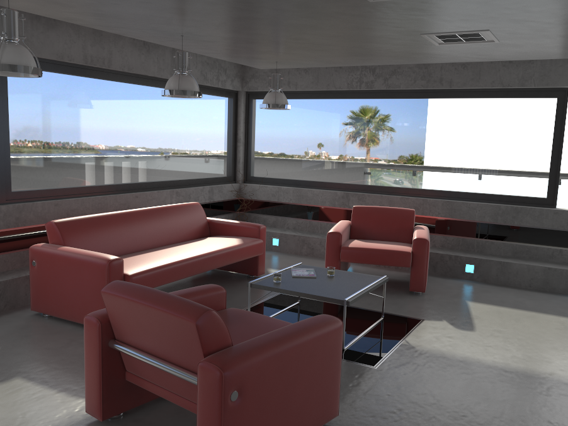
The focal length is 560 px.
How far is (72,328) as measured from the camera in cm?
487

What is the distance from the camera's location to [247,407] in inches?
106

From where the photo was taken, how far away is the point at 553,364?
4465 millimetres

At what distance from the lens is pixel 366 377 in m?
4.09

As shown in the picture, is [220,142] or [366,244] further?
[220,142]

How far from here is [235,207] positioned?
362 inches

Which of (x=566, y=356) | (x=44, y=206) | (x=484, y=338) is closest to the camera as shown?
(x=566, y=356)

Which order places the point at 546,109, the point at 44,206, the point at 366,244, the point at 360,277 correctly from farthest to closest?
the point at 546,109 > the point at 366,244 > the point at 44,206 > the point at 360,277

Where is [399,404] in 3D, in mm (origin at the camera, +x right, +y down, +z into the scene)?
(764, 1270, 3673)

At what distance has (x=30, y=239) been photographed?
19.1 feet

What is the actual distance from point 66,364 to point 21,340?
703 mm

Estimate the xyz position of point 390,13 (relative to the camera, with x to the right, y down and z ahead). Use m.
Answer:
(0.77, -1.45, 4.09)

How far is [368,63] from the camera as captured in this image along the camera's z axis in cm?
668

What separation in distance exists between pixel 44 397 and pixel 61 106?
365 cm

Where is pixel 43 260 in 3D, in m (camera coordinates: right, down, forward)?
(-2.17, 0.43, 5.01)

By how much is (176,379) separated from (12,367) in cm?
178

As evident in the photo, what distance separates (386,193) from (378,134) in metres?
0.87

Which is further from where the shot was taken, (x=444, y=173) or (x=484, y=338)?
(x=444, y=173)

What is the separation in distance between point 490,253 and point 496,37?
342 centimetres

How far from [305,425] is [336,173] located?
5.81 m

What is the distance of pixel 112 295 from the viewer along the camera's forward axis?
3049mm

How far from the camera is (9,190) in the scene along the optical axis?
5664 mm

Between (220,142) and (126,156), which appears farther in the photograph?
(220,142)
